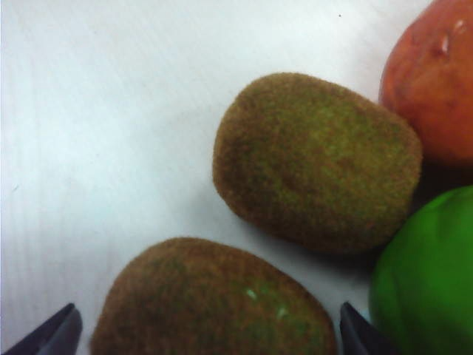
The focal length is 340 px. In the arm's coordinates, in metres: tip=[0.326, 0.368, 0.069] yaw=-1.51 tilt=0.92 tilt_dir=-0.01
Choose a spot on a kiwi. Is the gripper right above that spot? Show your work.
Kiwi: pixel (318, 166)
Where the gripper would land: (209, 307)
Error right in the picture ~ 0.029 m
Error up in the picture ~ 0.039 m
Picture right, in the arm's axes = (cos(yaw), sin(yaw)) = (cos(-1.51), sin(-1.51)) = (0.061, -0.998)
Picture up, in the arm's axes = (-sin(yaw), cos(yaw)) = (0.998, 0.061)
Move = error right * picture right + error up * picture up = 0.029 * (0.061, -0.998) + 0.039 * (0.998, 0.061) = (0.041, -0.027) m
New position = tip + move = (0.326, 0.368) + (0.041, -0.027) = (0.367, 0.341) m
Length of the move = sqrt(0.041**2 + (-0.027)**2) = 0.049 m
Lined up (within 0.02 m)? 0.049 >= 0.02, so no
